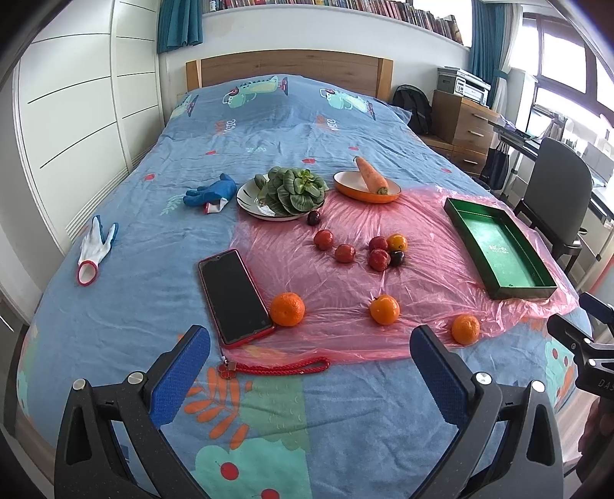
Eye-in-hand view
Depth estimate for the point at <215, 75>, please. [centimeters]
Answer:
123.8cm.
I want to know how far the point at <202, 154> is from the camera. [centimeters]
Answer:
74.2cm.
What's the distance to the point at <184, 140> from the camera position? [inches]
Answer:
36.1in.
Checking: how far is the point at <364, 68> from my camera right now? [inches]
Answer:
51.4in.
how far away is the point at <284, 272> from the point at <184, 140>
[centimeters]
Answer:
99.0cm.
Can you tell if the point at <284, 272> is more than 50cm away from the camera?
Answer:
No.
